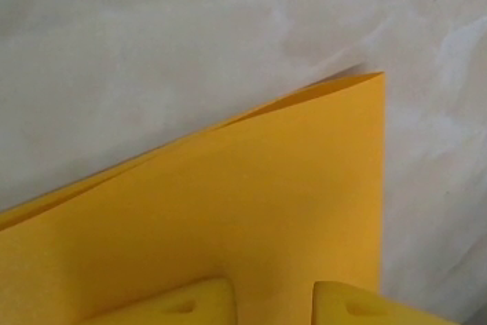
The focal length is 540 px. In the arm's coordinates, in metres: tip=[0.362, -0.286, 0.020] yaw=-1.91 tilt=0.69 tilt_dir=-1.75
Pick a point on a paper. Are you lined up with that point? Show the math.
Paper: pixel (264, 200)
Going straight down, the gripper lands at: (258, 297)
Gap right in the image ≈ 0.001 m
Gap up in the image ≈ 0.019 m
Image right, in the arm's axes = (cos(yaw), sin(yaw)) = (cos(-1.91), sin(-1.91)) = (-0.333, -0.943)
Image up, in the arm's axes = (-sin(yaw), cos(yaw)) = (0.943, -0.333)
Move = gap right × image right + gap up × image up = 0.001 × (-0.333, -0.943) + 0.019 × (0.943, -0.333) = (0.018, -0.007) m
New position = tip + move = (0.362, -0.286) + (0.018, -0.007) = (0.380, -0.293) m
Length of the move = √(0.018² + (-0.007)²) = 0.019 m
Lined up (within 0.02 m)? 0.019 < 0.02, so yes
